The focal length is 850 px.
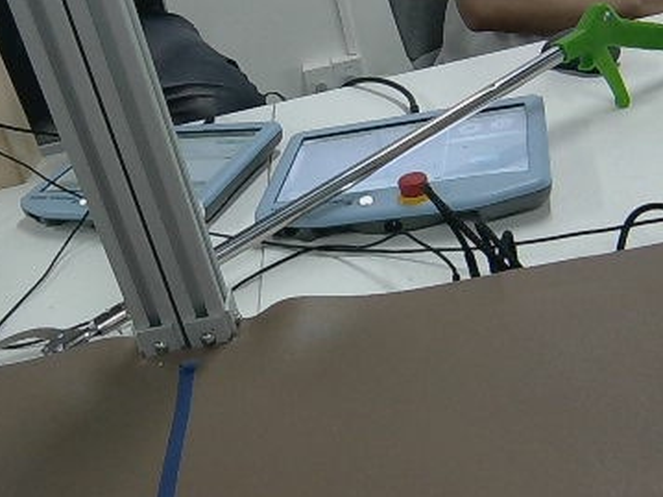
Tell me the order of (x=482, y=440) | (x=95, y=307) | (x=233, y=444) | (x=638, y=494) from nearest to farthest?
(x=638, y=494) → (x=482, y=440) → (x=233, y=444) → (x=95, y=307)

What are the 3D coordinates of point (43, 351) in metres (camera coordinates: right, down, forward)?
(-0.269, 0.097, 0.783)

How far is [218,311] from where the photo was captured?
562mm

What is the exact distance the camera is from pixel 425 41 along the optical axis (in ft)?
5.265

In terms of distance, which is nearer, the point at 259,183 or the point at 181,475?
the point at 181,475

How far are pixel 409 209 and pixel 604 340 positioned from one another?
0.343 m

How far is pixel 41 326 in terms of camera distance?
0.860 meters

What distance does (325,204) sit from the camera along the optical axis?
0.870 metres

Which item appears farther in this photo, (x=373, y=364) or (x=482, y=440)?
(x=373, y=364)

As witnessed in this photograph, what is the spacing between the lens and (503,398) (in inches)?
19.16

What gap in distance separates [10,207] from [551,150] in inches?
27.77

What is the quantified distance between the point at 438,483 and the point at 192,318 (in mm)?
201

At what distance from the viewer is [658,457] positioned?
43.2 cm

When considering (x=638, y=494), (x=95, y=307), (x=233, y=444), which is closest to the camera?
(x=638, y=494)

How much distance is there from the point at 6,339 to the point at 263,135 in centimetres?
40.4

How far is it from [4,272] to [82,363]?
17.00 inches

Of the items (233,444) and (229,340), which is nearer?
(233,444)

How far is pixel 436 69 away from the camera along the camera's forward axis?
119.4 cm

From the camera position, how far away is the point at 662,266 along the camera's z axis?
1.821ft

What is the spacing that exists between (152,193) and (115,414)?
146 mm

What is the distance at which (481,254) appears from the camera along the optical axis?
2.423 feet

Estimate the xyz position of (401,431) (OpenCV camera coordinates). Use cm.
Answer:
(3.8, 10.0, 48.0)

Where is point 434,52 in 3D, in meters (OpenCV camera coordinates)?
(0.193, -0.368, 1.605)
